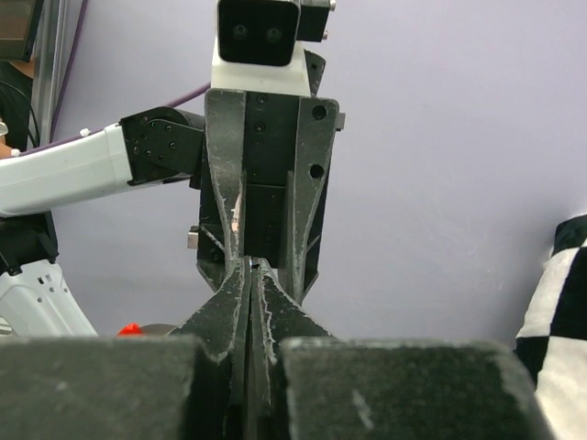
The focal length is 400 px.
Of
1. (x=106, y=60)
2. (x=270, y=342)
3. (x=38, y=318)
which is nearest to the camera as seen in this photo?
(x=270, y=342)

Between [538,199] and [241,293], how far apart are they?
0.780 metres

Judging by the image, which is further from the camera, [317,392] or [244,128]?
[244,128]

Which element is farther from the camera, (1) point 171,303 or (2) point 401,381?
(1) point 171,303

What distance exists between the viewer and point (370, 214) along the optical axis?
27.91 inches

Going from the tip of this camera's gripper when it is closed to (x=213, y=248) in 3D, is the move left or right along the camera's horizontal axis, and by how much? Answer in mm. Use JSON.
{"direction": "left", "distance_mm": 30}

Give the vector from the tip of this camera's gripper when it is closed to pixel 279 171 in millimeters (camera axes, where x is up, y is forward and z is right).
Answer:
(44, 72, 8)

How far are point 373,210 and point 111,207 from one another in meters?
0.452

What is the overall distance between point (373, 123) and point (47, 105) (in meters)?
0.521

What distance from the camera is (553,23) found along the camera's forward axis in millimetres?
677

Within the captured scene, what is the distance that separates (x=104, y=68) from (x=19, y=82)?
0.422ft

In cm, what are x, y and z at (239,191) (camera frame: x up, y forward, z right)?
(1.4, 19.3, -2.7)

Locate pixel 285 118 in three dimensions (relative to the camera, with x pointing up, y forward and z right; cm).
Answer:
(5.5, 21.4, -0.5)

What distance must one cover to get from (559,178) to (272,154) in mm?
706

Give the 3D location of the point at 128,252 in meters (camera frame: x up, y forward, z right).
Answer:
(-0.057, 0.667, -0.287)

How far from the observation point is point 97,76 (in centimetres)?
59.7

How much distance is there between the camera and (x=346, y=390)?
3.2cm

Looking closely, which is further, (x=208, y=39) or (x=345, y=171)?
(x=345, y=171)

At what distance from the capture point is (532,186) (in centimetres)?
73.5

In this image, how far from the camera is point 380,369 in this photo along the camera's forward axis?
0.108ft

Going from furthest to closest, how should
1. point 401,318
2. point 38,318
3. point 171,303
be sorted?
point 401,318
point 171,303
point 38,318

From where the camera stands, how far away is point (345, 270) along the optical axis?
725mm

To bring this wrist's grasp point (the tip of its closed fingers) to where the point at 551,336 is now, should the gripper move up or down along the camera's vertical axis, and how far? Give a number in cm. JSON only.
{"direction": "down", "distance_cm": 14.3}

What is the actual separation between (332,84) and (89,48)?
1.276ft

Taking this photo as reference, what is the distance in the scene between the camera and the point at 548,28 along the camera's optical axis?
67.8 centimetres

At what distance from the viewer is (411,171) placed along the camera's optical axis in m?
0.703

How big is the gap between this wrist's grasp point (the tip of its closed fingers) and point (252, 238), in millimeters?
81
